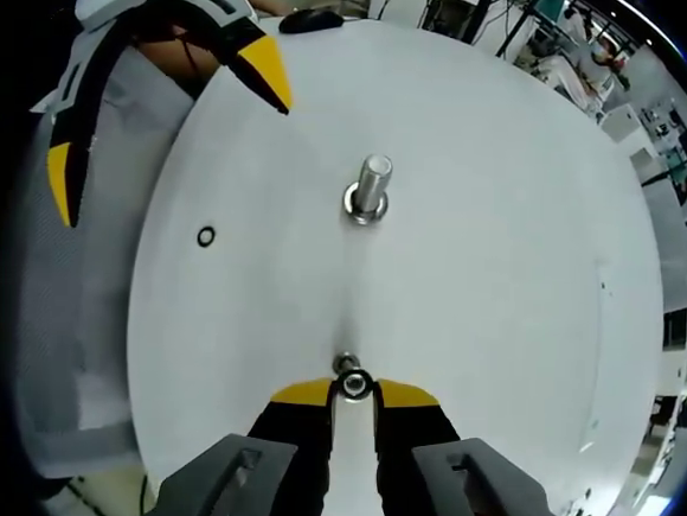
- the small washer located at (354, 386) depth from viewpoint: 11.9 cm.
- depth at the point at (225, 420): 15.8 cm.
- the point at (403, 203) camera range: 21.4 cm.
- sensor-to-point at (456, 190) distance: 22.2 cm.
- the small washer located at (354, 386) → the point at (264, 395) length: 9.1 cm.
- the point at (172, 356) z-depth: 16.7 cm.
